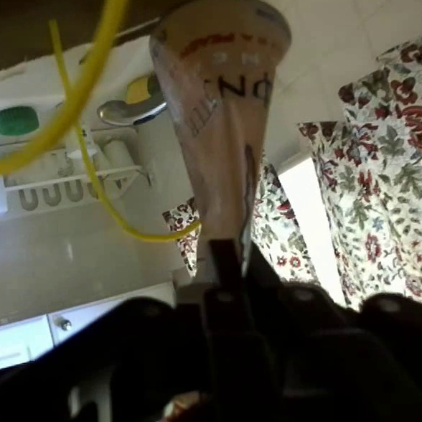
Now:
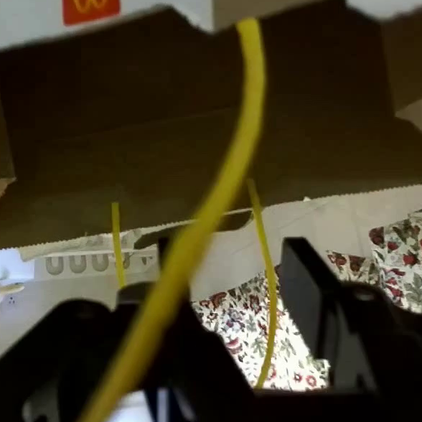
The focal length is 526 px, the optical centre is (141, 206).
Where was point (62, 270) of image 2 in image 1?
[37, 205]
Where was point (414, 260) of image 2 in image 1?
[386, 112]
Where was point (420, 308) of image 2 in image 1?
[395, 157]
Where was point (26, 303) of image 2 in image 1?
[6, 242]
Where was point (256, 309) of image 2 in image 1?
hidden
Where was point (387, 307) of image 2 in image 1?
on the gripper
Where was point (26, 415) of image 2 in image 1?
on the gripper
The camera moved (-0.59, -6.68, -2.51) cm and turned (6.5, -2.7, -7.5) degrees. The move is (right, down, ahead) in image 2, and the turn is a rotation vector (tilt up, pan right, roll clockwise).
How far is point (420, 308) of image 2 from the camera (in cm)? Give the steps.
Same point in image 1: (395, 157)
Lens distortion: small
Corrected for the turn = (395, 157) rotated by (-6.5, 2.7, 7.5) degrees = (427, 252)
Parallax in y = 252 - 308 = -56 px
Pixels from centre = 252 - 206 = 46 px
Depth = (focal length * move down - pixels from centre * move ahead) / parallax = (526 * (-6.68) - 46 * (-2.51)) / (-56) = (-3513.68 - (-115.46)) / (-56) = -3398.22 / (-56) = 60.7 cm
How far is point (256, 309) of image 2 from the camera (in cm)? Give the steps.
Same point in image 1: hidden, so can't triangulate
Depth ≈ 101.6 cm
